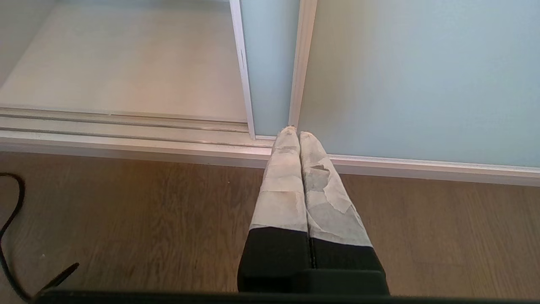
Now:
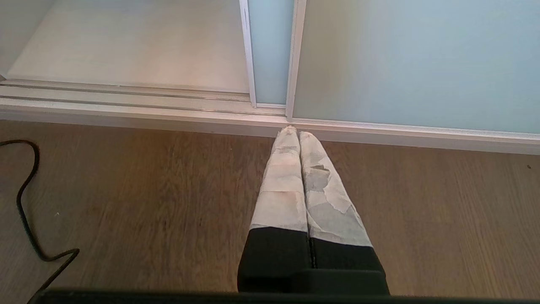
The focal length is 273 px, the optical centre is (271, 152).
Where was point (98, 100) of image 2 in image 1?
[88, 131]
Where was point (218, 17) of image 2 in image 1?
[215, 38]
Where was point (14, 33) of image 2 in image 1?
out of view
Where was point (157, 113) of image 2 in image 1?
[150, 146]
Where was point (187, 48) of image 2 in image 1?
[183, 73]
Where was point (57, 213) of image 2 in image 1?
[43, 255]
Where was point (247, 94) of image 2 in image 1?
[245, 124]
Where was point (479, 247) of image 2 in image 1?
[495, 292]
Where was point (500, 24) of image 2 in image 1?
[525, 69]
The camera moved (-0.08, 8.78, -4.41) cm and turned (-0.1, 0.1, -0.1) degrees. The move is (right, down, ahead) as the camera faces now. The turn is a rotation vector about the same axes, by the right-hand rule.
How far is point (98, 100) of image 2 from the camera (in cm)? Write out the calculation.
In image 1: (88, 131)
Lens distortion: small
Corrected for the turn = (88, 131) rotated by (0.1, -0.1, 0.1) degrees = (87, 130)
Parallax in y = 130 − 100 = 30 px
Pixels from centre = 130 − 152 = -22 px
Depth = (focal length × move down − pixels from centre × move ahead) ÷ parallax = (273 × 8.78 − (-22) × (-4.41)) ÷ 30 = (2396.94 − 97.02) ÷ 30 = 2299.92 ÷ 30 = 76.7 cm
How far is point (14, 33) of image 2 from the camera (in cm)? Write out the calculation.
In image 1: out of view, so can't triangulate
Depth ≈ 79.8 cm
